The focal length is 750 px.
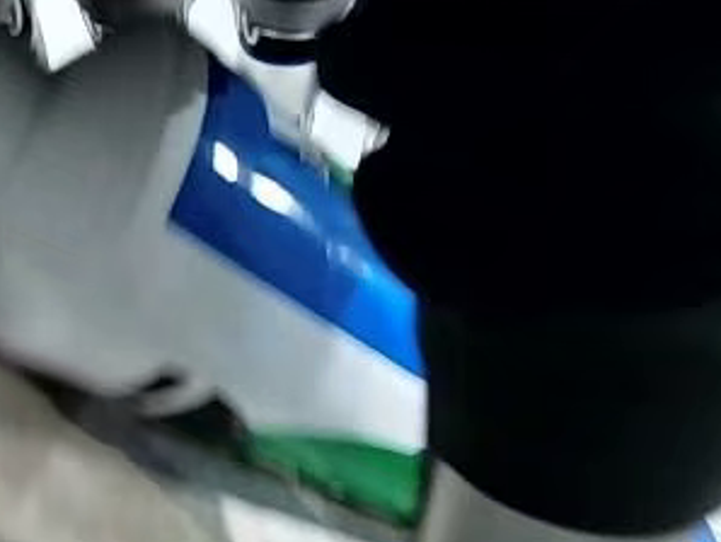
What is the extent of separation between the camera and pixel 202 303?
0.433 feet

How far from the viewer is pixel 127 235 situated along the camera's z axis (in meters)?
0.123

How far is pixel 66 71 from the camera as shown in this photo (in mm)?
119

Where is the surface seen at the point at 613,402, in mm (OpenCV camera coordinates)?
(19, 10, 61)

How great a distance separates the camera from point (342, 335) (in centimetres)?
14.6

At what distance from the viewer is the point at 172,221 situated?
5.47 inches

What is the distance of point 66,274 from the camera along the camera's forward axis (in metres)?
0.117

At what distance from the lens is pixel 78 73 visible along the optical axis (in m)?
0.120

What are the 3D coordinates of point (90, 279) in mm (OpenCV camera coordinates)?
(-44, 1, 120)

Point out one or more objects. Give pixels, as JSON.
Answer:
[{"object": "tube", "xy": [192, 238]}]

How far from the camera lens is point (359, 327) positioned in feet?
0.480
